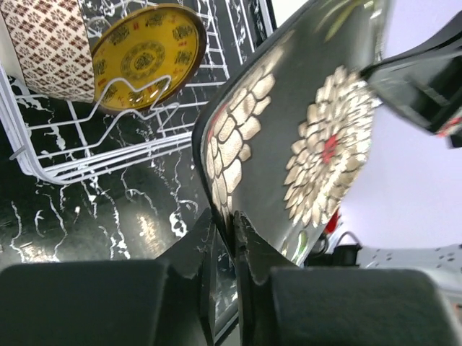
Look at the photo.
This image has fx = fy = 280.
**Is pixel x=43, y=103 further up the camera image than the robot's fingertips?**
yes

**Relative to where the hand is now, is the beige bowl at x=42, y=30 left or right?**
left

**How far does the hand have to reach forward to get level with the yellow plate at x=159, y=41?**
22.6 cm

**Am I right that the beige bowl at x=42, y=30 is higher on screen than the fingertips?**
yes

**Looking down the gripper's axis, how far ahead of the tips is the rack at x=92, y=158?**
15.0 cm

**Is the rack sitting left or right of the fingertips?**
left

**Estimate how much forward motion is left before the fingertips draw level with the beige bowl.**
12.2 cm

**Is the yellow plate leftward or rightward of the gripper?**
left

